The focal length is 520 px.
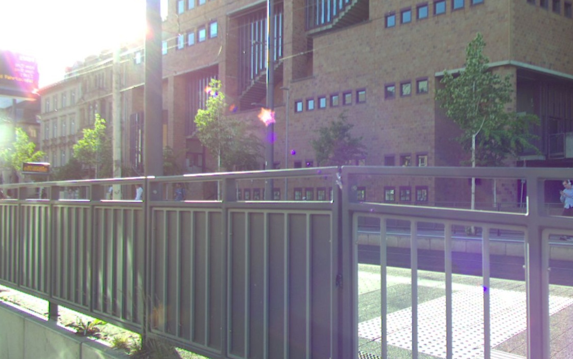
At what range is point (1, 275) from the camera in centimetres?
487

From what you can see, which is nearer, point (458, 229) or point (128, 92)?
point (458, 229)

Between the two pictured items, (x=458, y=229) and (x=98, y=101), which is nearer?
(x=458, y=229)

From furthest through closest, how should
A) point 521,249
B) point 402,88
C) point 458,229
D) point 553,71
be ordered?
1. point 402,88
2. point 553,71
3. point 458,229
4. point 521,249

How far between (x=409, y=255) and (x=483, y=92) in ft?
18.2

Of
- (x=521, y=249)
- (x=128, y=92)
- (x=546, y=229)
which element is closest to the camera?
(x=521, y=249)

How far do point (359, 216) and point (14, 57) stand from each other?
11.7m

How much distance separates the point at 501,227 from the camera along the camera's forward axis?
14.2m

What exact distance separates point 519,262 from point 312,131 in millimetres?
27481

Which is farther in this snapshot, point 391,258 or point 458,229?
point 458,229

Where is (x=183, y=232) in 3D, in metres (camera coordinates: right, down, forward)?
(-4.00, 2.07, 21.02)

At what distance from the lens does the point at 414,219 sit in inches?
645

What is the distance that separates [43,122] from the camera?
7684 centimetres

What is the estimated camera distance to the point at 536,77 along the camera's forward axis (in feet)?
95.9

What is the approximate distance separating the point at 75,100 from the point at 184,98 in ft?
76.8

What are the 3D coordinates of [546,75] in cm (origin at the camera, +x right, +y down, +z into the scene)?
(1507, -586, 2846)

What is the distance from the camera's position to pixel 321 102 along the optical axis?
126 ft

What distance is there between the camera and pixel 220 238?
713 inches

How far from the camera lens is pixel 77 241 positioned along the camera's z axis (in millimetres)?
3629

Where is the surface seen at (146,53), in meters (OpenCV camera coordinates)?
(-0.84, -0.74, 3.26)

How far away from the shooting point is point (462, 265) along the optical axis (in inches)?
393

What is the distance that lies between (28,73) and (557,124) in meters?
34.1

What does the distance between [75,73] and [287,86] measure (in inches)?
1626
